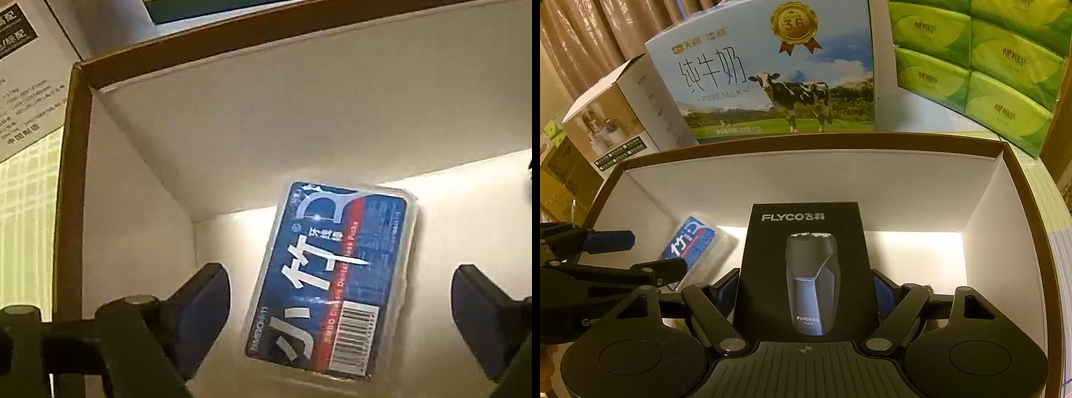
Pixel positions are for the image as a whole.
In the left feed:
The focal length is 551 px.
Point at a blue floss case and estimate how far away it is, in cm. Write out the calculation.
Pixel: (333, 282)
Edges: (265, 260), (404, 294)
Apparent size = √((404 - 265)² + (294 - 260)²) = 143 px
Real size ≈ 5.0 cm
Distance from the camera = focal length · real size / apparent size = 551 · 5.0 / 143 = 19.3 cm
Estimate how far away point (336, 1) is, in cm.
14.8
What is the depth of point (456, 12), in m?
0.156
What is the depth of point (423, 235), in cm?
22.1
